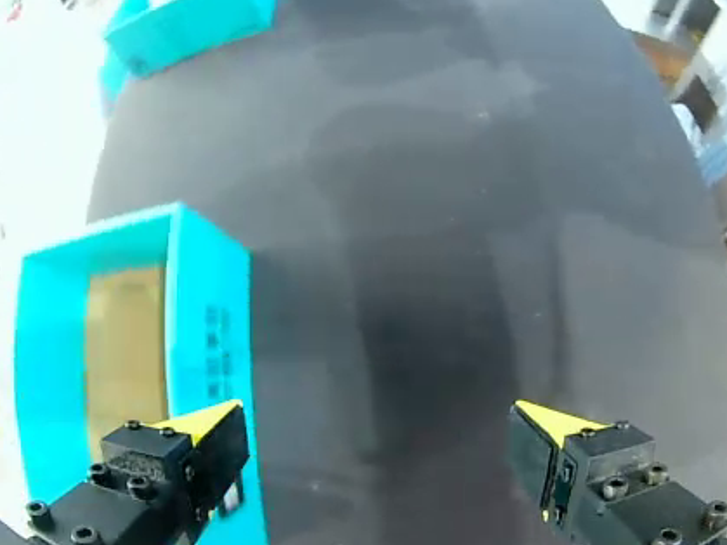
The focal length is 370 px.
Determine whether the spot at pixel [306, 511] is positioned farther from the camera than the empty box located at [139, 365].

No

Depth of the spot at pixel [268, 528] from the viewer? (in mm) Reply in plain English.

From where the picture was taken, the spot at pixel [268, 528] is about 339mm away.

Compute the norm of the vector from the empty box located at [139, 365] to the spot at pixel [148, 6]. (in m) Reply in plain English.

The spot at pixel [148, 6] lies at a distance from the empty box located at [139, 365] of about 0.748m.

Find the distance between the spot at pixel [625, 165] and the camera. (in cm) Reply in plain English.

The spot at pixel [625, 165] appears at a camera distance of 37.5cm.

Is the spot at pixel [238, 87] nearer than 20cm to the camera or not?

No

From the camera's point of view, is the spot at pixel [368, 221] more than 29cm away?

Yes

